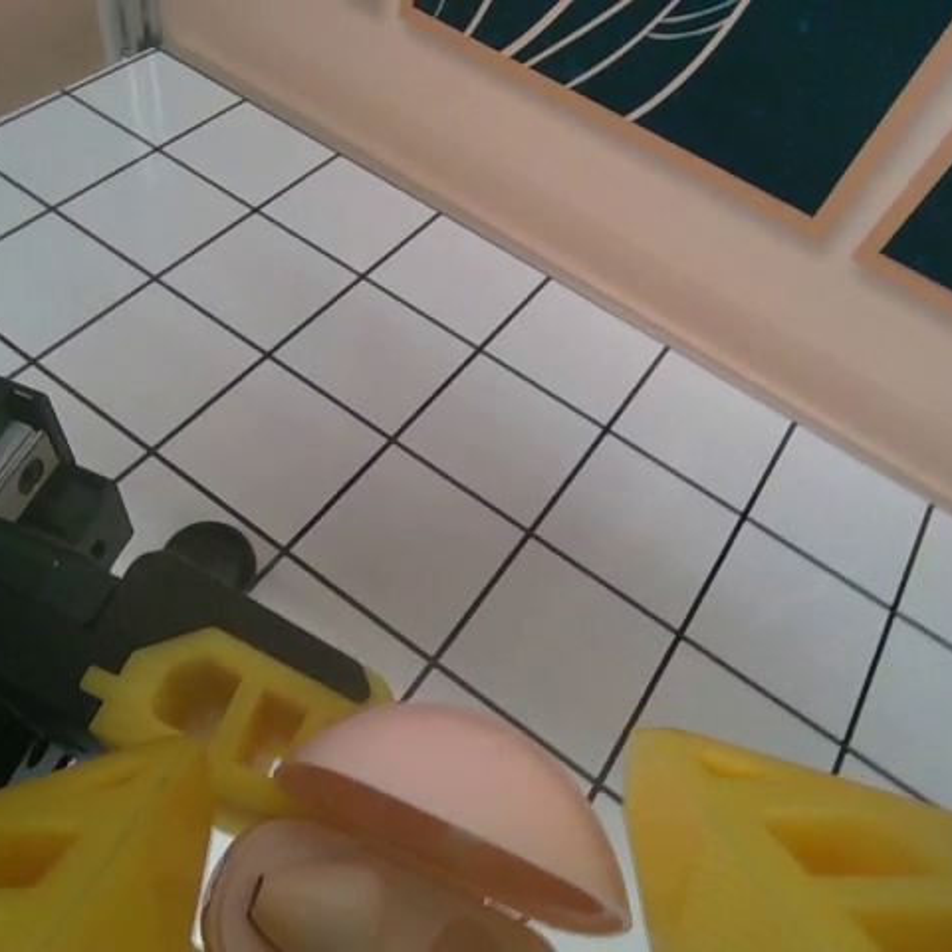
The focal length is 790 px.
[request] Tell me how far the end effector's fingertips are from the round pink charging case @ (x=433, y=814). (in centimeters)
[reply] 0.5 centimeters from the fingertips.
